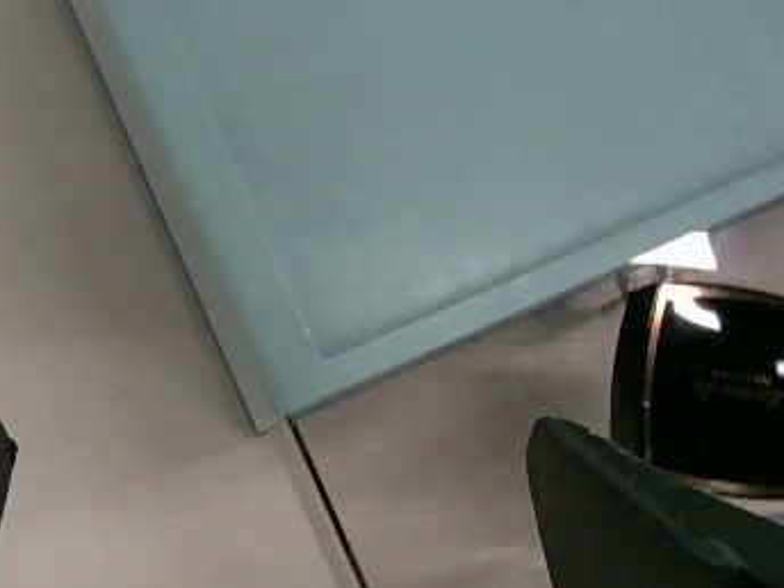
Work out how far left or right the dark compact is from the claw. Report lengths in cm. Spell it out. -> right by thirteen centimetres
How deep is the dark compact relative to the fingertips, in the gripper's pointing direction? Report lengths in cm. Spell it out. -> nine centimetres
